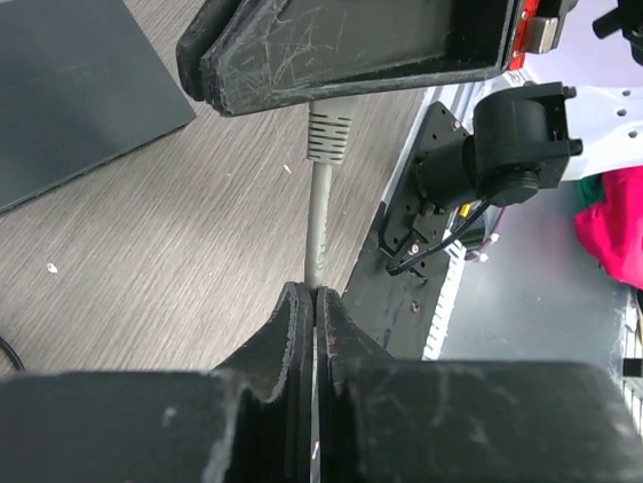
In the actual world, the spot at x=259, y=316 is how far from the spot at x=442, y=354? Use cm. Approx. 20.4 cm
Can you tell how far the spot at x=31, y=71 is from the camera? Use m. Approx. 0.246 m
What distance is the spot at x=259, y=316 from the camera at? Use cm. Approx. 33.0 cm
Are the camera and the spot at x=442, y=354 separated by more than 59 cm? No
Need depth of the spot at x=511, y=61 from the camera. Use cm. Approx. 12.6 cm
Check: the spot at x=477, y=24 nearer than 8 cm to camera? No
